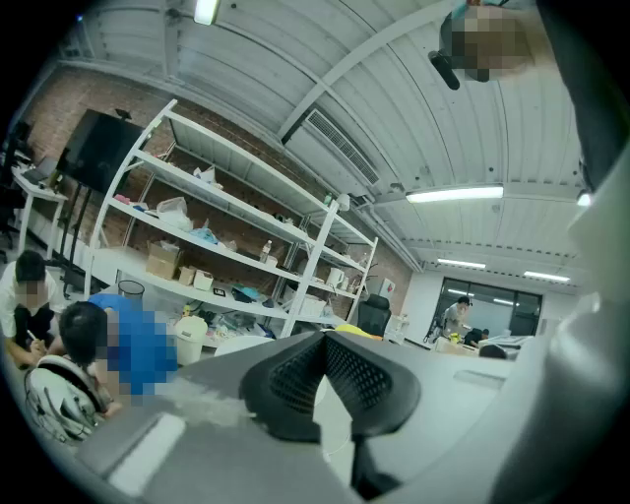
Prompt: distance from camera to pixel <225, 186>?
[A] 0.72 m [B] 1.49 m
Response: [B] 1.49 m

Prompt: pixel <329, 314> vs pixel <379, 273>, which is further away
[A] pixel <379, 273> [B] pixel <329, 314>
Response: [A] pixel <379, 273>

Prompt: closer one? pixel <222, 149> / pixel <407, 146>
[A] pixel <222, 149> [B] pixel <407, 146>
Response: [A] pixel <222, 149>

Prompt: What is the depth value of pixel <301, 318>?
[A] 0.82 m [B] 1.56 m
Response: [B] 1.56 m

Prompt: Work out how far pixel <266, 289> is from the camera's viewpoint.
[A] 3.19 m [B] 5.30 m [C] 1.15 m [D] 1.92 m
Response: [D] 1.92 m

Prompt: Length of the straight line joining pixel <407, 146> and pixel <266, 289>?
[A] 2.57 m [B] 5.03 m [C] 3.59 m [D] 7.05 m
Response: [A] 2.57 m

